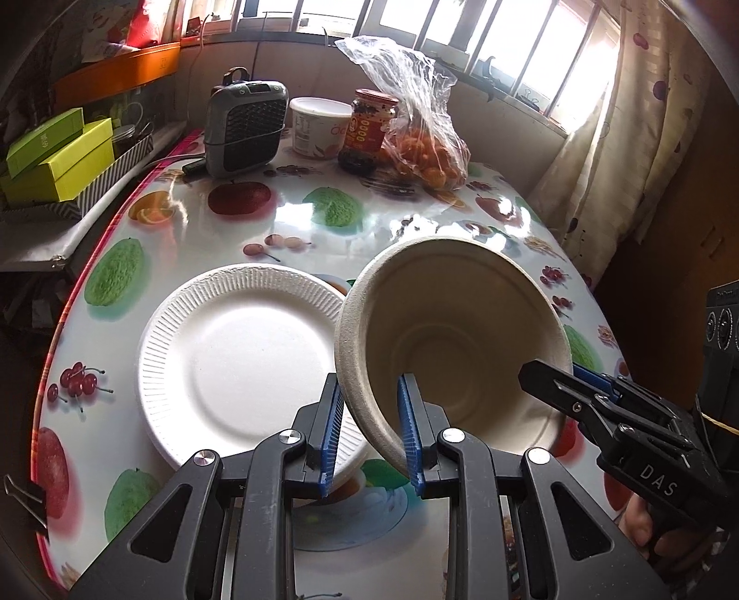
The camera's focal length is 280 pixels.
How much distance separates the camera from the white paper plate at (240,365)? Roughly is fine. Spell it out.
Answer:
eighteen centimetres
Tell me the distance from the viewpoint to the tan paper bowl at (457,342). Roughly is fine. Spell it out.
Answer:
seventeen centimetres
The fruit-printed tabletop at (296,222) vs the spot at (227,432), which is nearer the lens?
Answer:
the spot at (227,432)
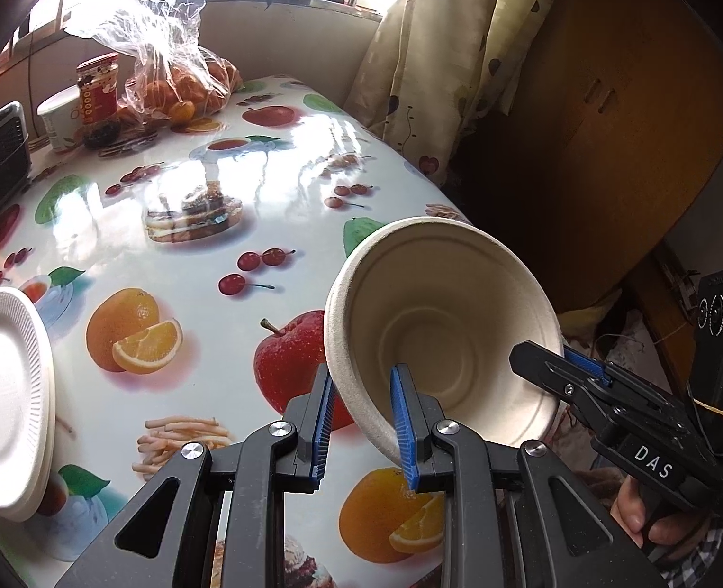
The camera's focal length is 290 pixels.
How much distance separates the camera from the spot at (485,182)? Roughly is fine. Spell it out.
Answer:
eighty-nine centimetres
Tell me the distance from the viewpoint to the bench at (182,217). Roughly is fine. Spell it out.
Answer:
twenty-two centimetres
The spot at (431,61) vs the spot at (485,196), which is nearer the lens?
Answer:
the spot at (431,61)
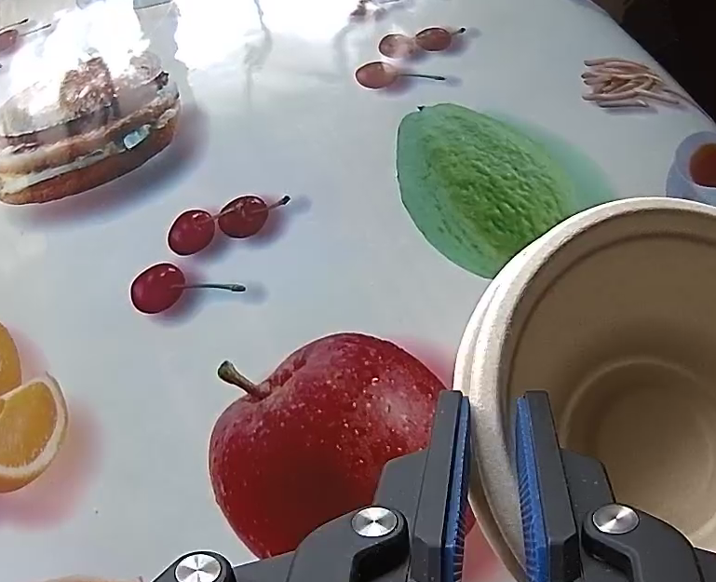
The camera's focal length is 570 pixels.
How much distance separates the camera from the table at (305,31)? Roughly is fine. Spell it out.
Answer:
twenty-seven centimetres
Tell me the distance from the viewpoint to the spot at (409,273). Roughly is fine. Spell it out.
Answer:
twenty-one centimetres
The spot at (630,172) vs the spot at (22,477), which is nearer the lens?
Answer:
the spot at (22,477)
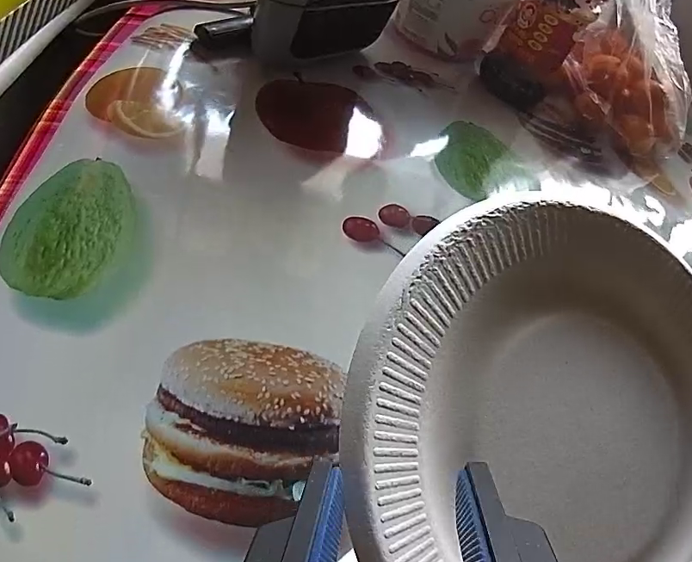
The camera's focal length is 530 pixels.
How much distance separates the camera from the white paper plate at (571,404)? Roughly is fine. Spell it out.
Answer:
sixteen centimetres
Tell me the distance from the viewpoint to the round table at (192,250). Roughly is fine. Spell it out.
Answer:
twenty-six centimetres
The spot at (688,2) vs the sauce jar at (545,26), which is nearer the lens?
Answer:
the sauce jar at (545,26)
